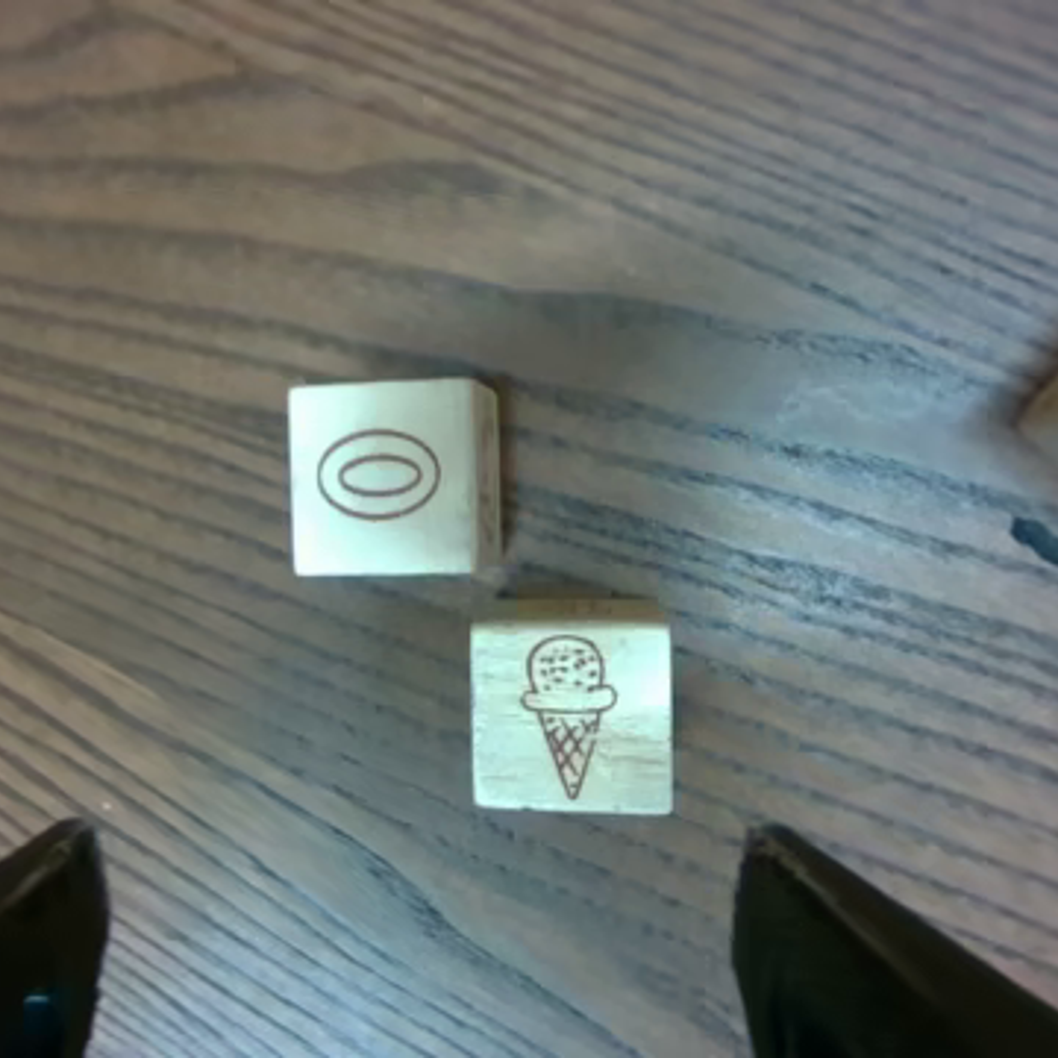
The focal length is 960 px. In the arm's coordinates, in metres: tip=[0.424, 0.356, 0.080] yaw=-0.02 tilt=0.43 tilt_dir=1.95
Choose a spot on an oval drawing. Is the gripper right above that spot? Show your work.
Oval drawing: at (368, 454)
Going straight down, the gripper lands at: (476, 741)
Error right in the picture ≈ -0.017 m
Error up in the picture ≈ 0.045 m
Picture right, in the arm's axes = (cos(yaw), sin(yaw)) = (cos(-0.02), sin(-0.02)) = (1.000, -0.020)
Picture up, in the arm's axes = (-sin(yaw), cos(yaw)) = (0.020, 1.000)
Move = error right * picture right + error up * picture up = -0.017 * (1.000, -0.020) + 0.045 * (0.020, 1.000) = (-0.016, 0.045) m
Target = tip + move = (0.424, 0.356) + (-0.016, 0.045) = (0.408, 0.401) m
Length of the move = sqrt((-0.016)^2 + 0.045^2) = 0.048 m
Lined up (within 0.02 m)? 0.048 >= 0.02, so no
